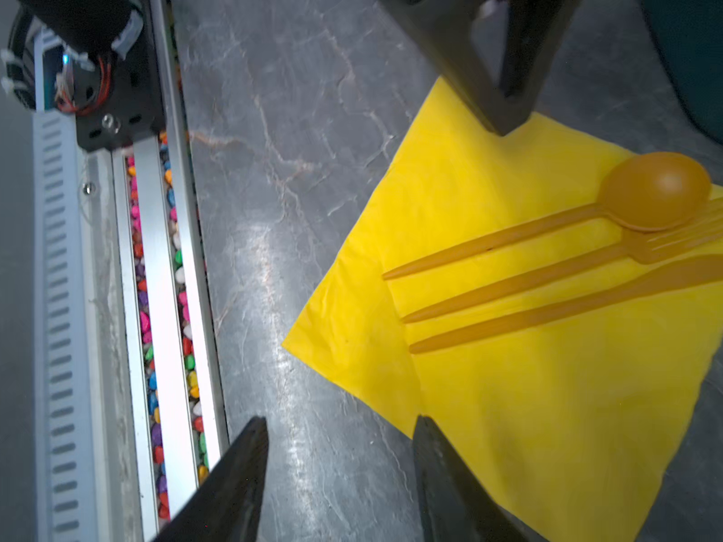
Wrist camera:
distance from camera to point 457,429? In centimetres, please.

17.6

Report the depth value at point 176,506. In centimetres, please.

18.4

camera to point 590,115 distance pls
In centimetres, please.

20.3

